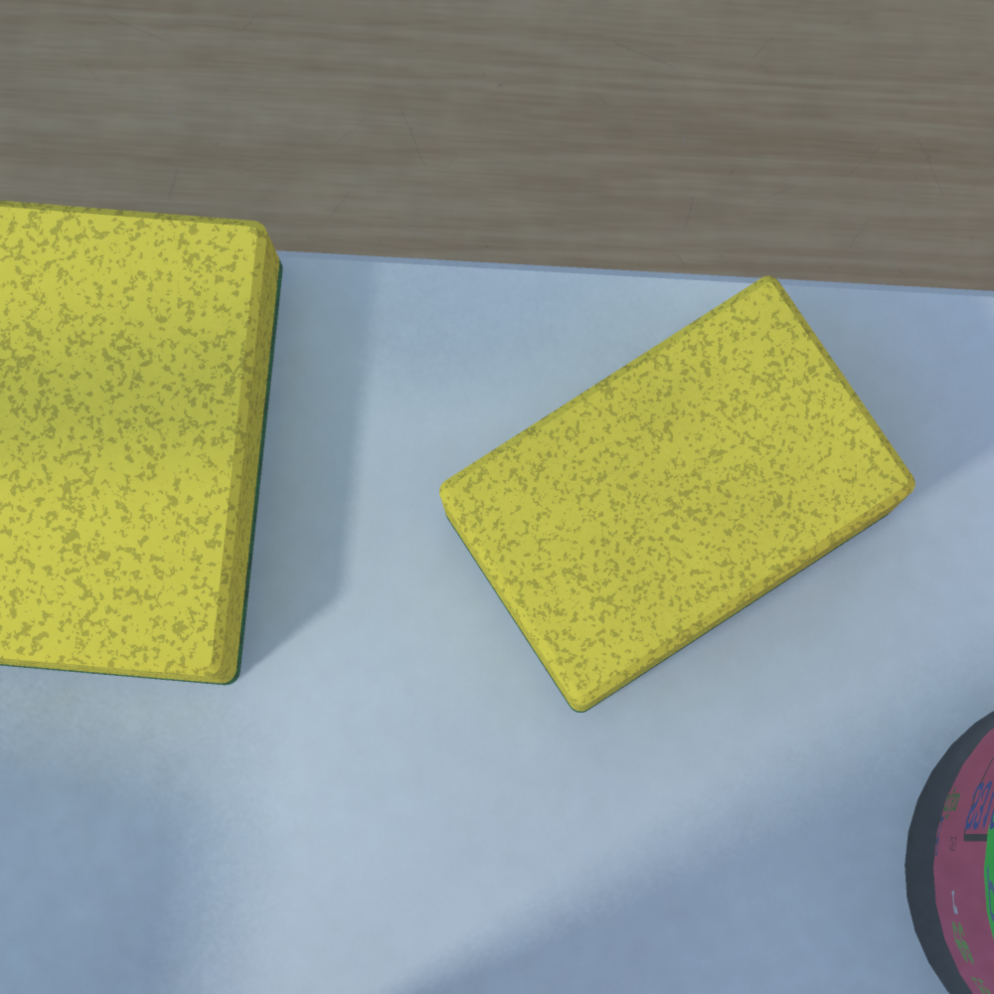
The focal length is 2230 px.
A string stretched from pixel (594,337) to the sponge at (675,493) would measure 5.9 cm.
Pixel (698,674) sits 52.7 cm from the camera.
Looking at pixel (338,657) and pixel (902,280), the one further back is pixel (902,280).
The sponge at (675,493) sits 49.8 cm from the camera.
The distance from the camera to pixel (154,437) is 50.4 cm.
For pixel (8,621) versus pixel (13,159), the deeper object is pixel (13,159).
